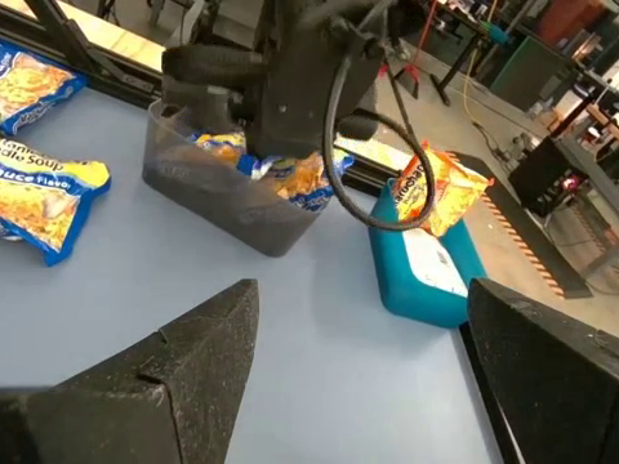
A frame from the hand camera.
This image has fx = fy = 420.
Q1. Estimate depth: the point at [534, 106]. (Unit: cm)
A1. 494.5

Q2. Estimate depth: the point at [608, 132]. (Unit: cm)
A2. 309.0

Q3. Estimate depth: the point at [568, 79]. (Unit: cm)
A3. 467.2

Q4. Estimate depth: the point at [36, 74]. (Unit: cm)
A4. 43.8

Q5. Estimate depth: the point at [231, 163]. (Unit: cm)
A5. 42.0

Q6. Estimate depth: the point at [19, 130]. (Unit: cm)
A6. 41.5

